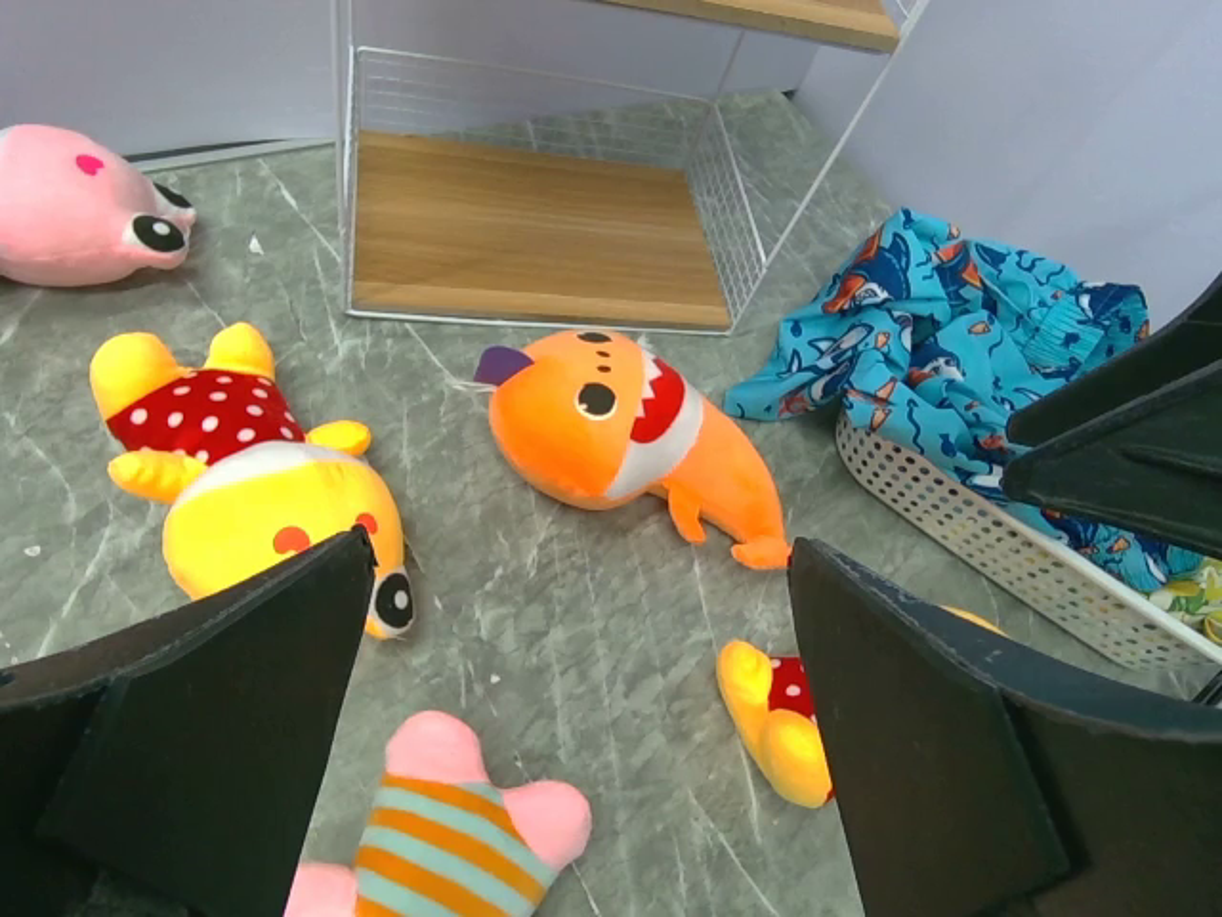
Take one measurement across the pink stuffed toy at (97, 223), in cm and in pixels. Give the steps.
Actual size: about 8.2 cm
Edges: (97, 144), (97, 283)
Apparent size = 283 - 144 = 139 px
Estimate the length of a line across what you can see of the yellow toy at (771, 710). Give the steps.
Actual size: about 8.8 cm
Edges: (750, 644), (803, 805)
Apparent size = sqrt((803 - 750)^2 + (805 - 644)^2) = 169 px
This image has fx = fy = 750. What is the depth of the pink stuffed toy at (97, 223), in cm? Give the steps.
Distance = focal length * actual size / apparent size = 750 * 8.2 / 139 = 44.2 cm
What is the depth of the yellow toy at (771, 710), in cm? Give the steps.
Distance = focal length * actual size / apparent size = 750 * 8.8 / 169 = 39.1 cm
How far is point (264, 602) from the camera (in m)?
0.105
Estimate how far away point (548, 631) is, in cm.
44.7
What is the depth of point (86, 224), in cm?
42.8
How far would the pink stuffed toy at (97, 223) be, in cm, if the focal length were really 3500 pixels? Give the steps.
Distance = focal length * actual size / apparent size = 3500 * 8.2 / 139 = 206.5 cm
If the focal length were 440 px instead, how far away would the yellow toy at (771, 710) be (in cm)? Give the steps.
Distance = focal length * actual size / apparent size = 440 * 8.8 / 169 = 22.9 cm
